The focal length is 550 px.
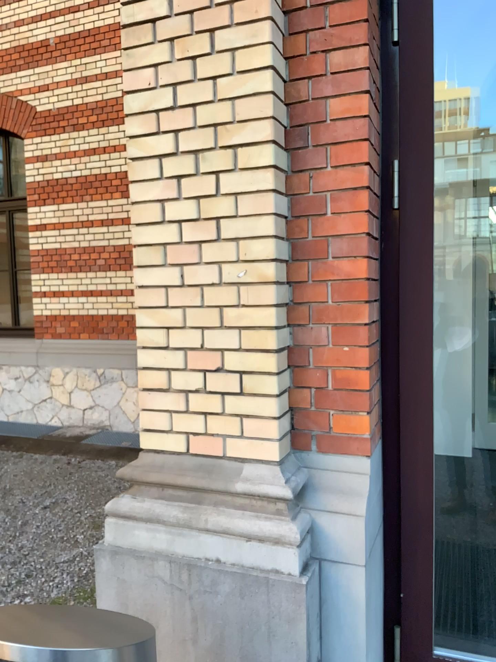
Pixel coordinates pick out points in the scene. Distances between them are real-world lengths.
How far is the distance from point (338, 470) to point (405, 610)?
65 centimetres

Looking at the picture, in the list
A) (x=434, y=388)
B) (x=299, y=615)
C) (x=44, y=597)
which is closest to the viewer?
(x=299, y=615)

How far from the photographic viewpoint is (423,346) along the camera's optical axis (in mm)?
1915

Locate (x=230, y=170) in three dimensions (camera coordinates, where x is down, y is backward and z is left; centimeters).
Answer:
(-47, -170, 5)

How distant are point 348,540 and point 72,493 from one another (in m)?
3.17

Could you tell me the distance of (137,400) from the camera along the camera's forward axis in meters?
1.90

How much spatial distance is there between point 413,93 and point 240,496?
1.43 m

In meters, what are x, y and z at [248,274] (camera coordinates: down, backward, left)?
(-0.15, -1.71, 0.00)

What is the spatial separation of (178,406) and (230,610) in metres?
0.64

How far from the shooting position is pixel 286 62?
5.71 ft

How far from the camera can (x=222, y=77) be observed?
1687mm

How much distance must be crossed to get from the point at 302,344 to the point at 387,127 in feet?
2.55

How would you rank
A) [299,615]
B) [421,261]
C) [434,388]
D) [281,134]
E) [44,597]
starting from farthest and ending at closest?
[434,388] > [44,597] > [421,261] > [281,134] > [299,615]

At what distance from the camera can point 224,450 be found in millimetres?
1777

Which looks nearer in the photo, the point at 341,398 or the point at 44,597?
the point at 341,398

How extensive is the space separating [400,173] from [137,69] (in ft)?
3.04

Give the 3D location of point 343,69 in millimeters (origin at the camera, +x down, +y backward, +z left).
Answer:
(-775, -1690, -295)

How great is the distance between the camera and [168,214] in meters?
1.79

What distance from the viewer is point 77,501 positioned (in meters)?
4.18

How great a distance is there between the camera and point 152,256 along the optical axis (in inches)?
71.8

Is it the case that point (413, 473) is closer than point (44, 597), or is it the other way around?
point (413, 473)

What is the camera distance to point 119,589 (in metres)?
1.84

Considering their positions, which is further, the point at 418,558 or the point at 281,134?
the point at 418,558
